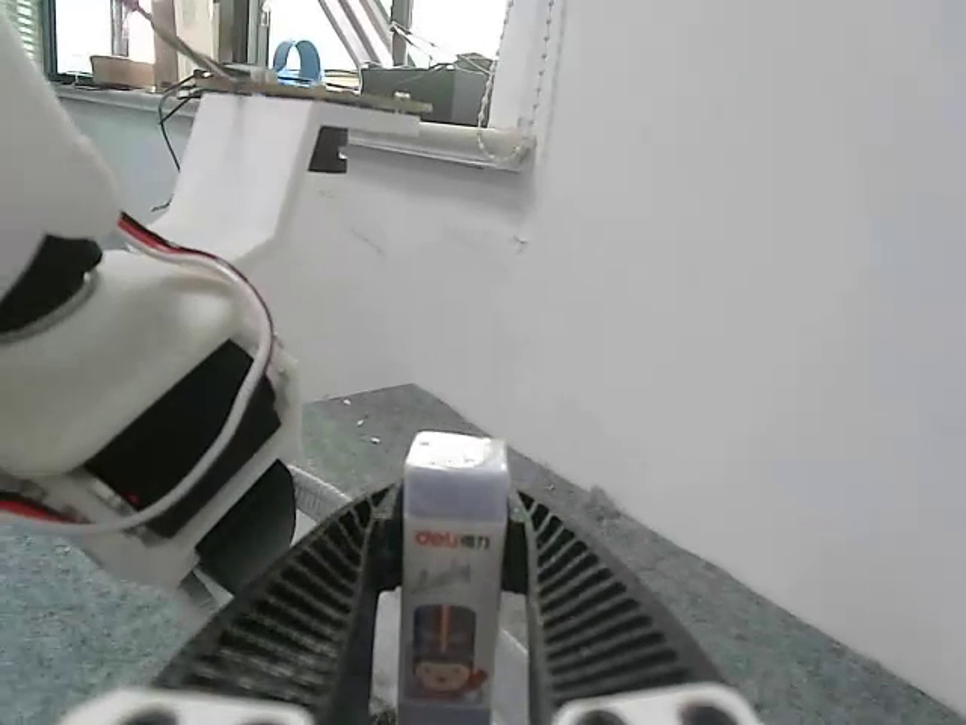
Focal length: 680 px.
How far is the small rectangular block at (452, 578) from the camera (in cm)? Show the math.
Physical span ≈ 1.7 cm
Endpoints: (402, 577), (503, 580)
Span in the image = sqrt((503 - 402)^2 + (580 - 577)^2) = 101 px
Depth = focal length * physical span / span in the image = 680 * 1.7 / 101 = 11.4 cm
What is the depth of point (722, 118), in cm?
45.0
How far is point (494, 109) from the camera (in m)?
0.609
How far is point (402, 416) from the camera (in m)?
0.617
